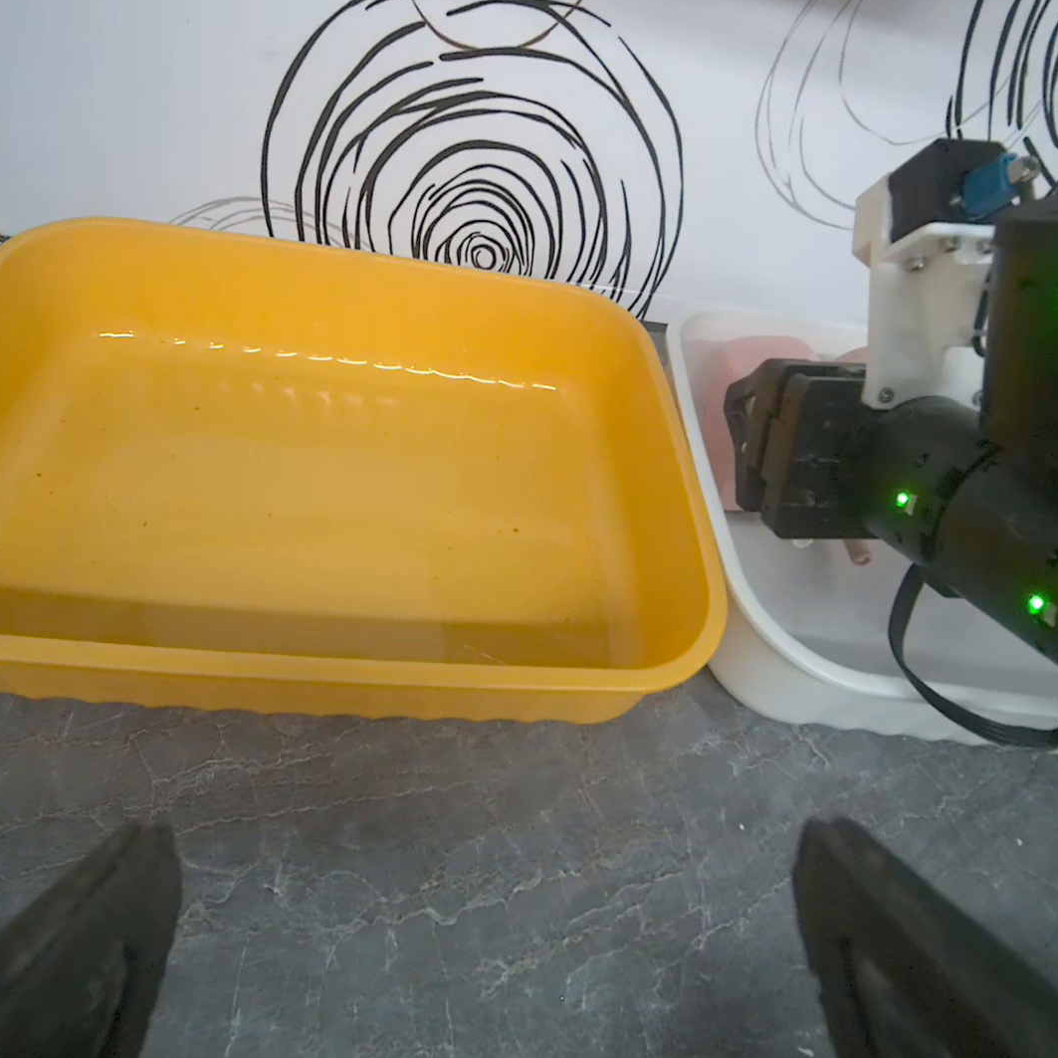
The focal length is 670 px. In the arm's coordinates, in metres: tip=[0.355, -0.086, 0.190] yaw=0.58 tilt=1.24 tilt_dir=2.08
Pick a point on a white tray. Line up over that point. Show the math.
White tray: at (802, 660)
Where the gripper would land: (376, 1022)
Error right in the image ≈ 0.152 m
Error up in the image ≈ 0.101 m
Image right, in the arm's axes = (cos(yaw), sin(yaw)) = (cos(0.58), sin(0.58)) = (0.836, 0.548)
Image up, in the arm's axes = (-sin(yaw), cos(yaw)) = (-0.548, 0.836)
Move = error right × image right + error up × image up = 0.152 × (0.836, 0.548) + 0.101 × (-0.548, 0.836) = (0.072, 0.168) m
New position = tip + move = (0.355, -0.086) + (0.072, 0.168) = (0.427, 0.082) m
Length of the move = √(0.072² + 0.168²) = 0.183 m
Already lined up (within 0.02 m)? 0.183 ≥ 0.02, so no
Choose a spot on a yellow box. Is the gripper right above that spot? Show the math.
Yellow box: at (212, 470)
Where the gripper would land: (376, 1022)
Error right in the image ≈ -0.110 m
Error up in the image ≈ 0.218 m
Image right, in the arm's axes = (cos(yaw), sin(yaw)) = (cos(0.58), sin(0.58)) = (0.836, 0.548)
Image up, in the arm's axes = (-sin(yaw), cos(yaw)) = (-0.548, 0.836)
Move = error right × image right + error up × image up = -0.110 × (0.836, 0.548) + 0.218 × (-0.548, 0.836) = (-0.211, 0.122) m
New position = tip + move = (0.355, -0.086) + (-0.211, 0.122) = (0.144, 0.036) m
Length of the move = √((-0.211)² + 0.122²) = 0.244 m
Lined up (within 0.02 m)? 0.244 ≥ 0.02, so no
